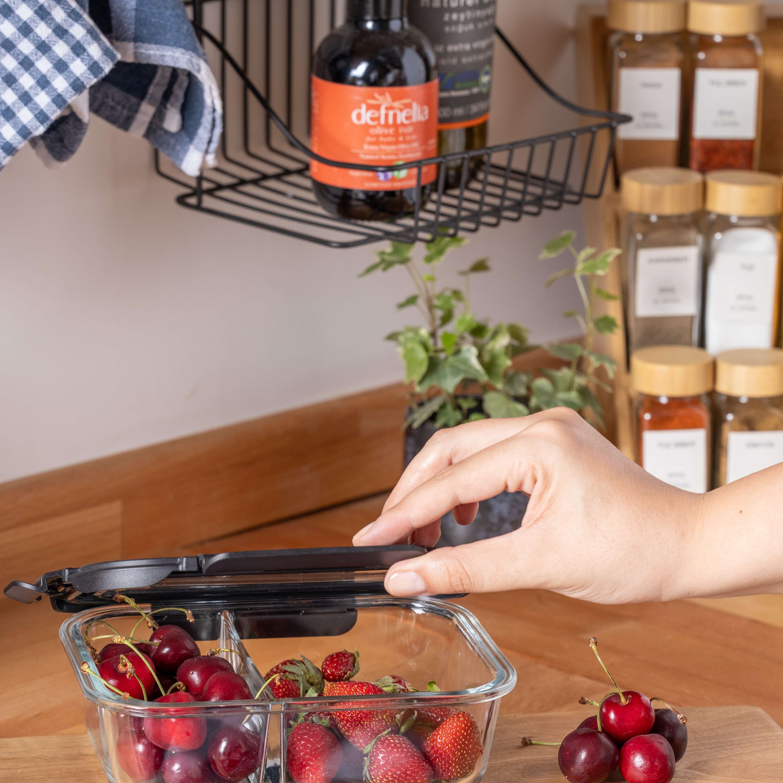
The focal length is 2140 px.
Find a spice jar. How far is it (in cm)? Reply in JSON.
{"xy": [646, 76], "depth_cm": 133.4}
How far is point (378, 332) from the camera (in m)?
1.363
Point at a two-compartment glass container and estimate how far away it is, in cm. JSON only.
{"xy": [263, 639], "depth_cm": 101.3}
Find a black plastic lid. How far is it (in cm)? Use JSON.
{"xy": [222, 577], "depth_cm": 101.7}
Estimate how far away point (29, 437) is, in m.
1.210
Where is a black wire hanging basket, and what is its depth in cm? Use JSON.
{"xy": [282, 159], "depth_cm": 126.6}
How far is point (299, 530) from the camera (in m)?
1.312
